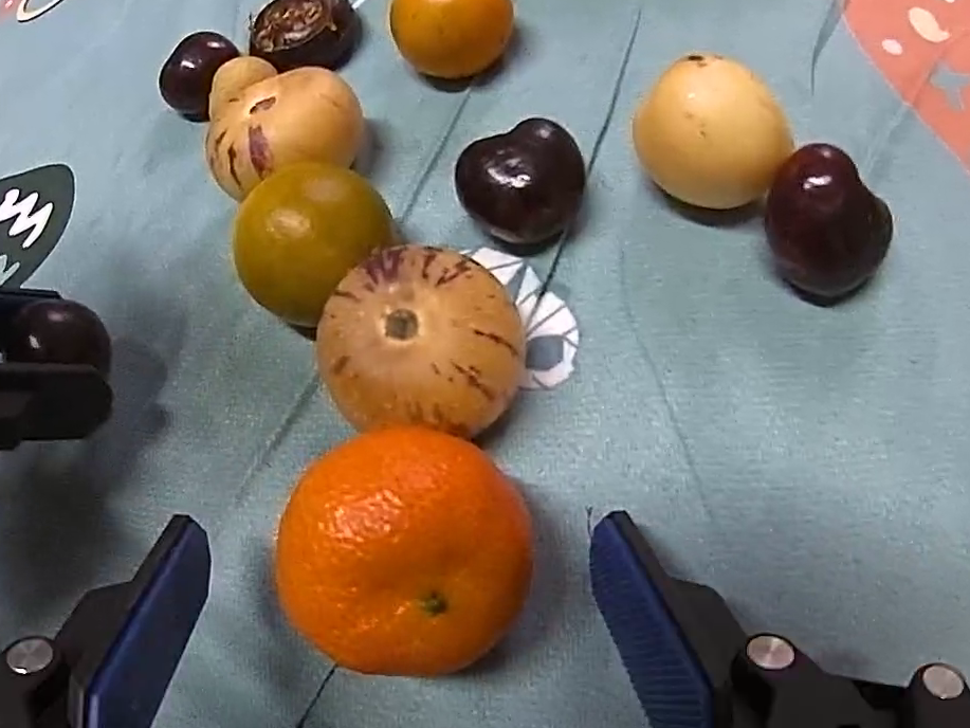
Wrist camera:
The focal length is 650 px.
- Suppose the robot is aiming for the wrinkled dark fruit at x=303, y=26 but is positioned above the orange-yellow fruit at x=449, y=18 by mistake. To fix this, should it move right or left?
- Left
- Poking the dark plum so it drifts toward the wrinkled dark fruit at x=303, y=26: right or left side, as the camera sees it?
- Right
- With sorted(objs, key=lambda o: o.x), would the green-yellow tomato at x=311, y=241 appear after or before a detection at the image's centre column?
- Before
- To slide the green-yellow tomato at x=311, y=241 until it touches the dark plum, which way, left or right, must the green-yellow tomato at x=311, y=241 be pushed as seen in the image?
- Right
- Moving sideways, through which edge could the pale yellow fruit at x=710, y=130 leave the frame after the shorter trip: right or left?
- Right
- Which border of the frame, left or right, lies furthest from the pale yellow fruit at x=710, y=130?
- Left
